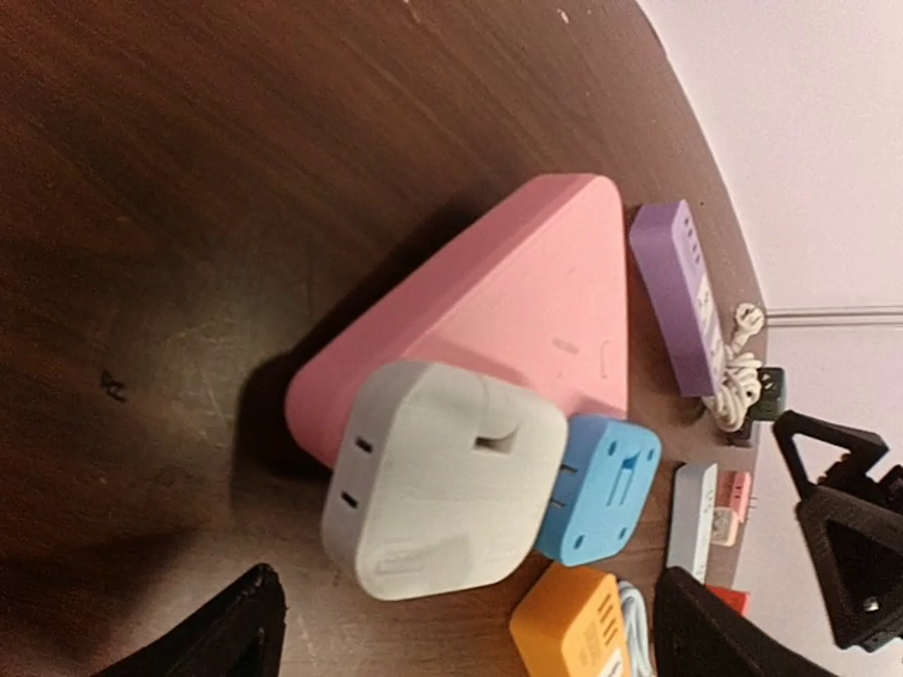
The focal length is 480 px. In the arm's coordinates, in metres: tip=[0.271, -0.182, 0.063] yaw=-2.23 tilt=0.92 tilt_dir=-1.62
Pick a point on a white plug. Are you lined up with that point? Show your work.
White plug: pixel (439, 480)
Going straight down, the gripper lands at: (422, 578)
Error right in the image ≈ 0.002 m
Error up in the image ≈ 0.025 m
Image right, in the arm's axes = (cos(yaw), sin(yaw)) = (cos(-2.23), sin(-2.23)) = (-0.612, -0.790)
Image up, in the arm's axes = (-sin(yaw), cos(yaw)) = (0.790, -0.612)
Move = error right × image right + error up × image up = 0.002 × (-0.612, -0.790) + 0.025 × (0.790, -0.612) = (0.019, -0.017) m
Target = tip + move = (0.271, -0.182) + (0.019, -0.017) = (0.290, -0.199) m
Distance to move = √(0.019² + (-0.017)²) = 0.025 m
Lined up (within 0.02 m)? 0.025 ≥ 0.02, so no
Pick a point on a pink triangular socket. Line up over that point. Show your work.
Pink triangular socket: pixel (521, 295)
Going straight down, the gripper lands at: (422, 578)
Error right in the image ≈ 0.039 m
Error up in the image ≈ 0.071 m
Image right, in the arm's axes = (cos(yaw), sin(yaw)) = (cos(-2.23), sin(-2.23)) = (-0.612, -0.790)
Image up, in the arm's axes = (-sin(yaw), cos(yaw)) = (0.790, -0.612)
Move = error right × image right + error up × image up = 0.039 × (-0.612, -0.790) + 0.071 × (0.790, -0.612) = (0.032, -0.074) m
Target = tip + move = (0.271, -0.182) + (0.032, -0.074) = (0.303, -0.256) m
Distance to move = √(0.032² + (-0.074)²) = 0.081 m
Lined up before the move (within 0.02 m)? 0.081 ≥ 0.02, so no
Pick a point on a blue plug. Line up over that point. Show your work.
Blue plug: pixel (601, 488)
Going straight down, the gripper lands at: (422, 578)
Error right in the image ≈ 0.082 m
Error up in the image ≈ 0.008 m
Image right, in the arm's axes = (cos(yaw), sin(yaw)) = (cos(-2.23), sin(-2.23)) = (-0.612, -0.790)
Image up, in the arm's axes = (-sin(yaw), cos(yaw)) = (0.790, -0.612)
Move = error right × image right + error up × image up = 0.082 × (-0.612, -0.790) + 0.008 × (0.790, -0.612) = (-0.044, -0.070) m
Target = tip + move = (0.271, -0.182) + (-0.044, -0.070) = (0.227, -0.252) m
Distance to move = √((-0.044)² + (-0.070)²) = 0.083 m
Lined up before the move (within 0.02 m)? 0.083 ≥ 0.02, so no
